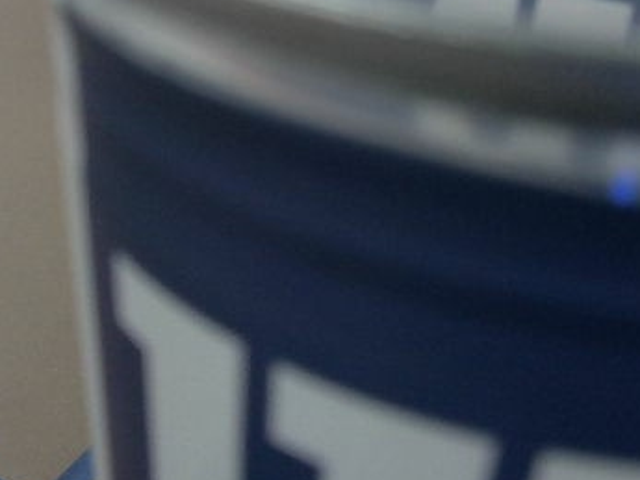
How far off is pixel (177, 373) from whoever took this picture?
approximately 14.7cm
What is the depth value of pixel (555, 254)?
approximately 12.8cm
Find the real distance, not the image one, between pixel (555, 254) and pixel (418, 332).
approximately 2.3cm
